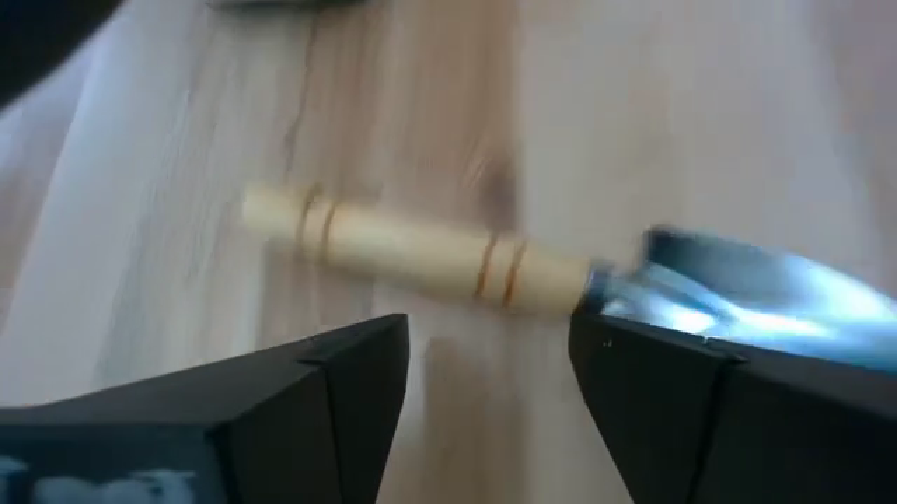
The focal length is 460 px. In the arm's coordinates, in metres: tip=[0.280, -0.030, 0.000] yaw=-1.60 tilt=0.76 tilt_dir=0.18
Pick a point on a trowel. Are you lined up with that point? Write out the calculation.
Trowel: at (562, 277)
Spot straight below the gripper: (498, 345)
Gap right in the image ≈ 0.018 m
Gap up in the image ≈ 0.015 m
Image right, in the arm's axes = (cos(yaw), sin(yaw)) = (cos(-1.60), sin(-1.60)) = (-0.029, -1.000)
Image up, in the arm's axes = (-sin(yaw), cos(yaw)) = (1.000, -0.029)
Move = gap right · image right + gap up · image up = 0.018 · (-0.029, -1.000) + 0.015 · (1.000, -0.029) = (0.014, -0.018) m
Goal = tip + move = (0.280, -0.030) + (0.014, -0.018) = (0.294, -0.048) m
Distance to move = √(0.014² + (-0.018)²) = 0.023 m
Lined up (within 0.02 m)? 0.023 ≥ 0.02, so no
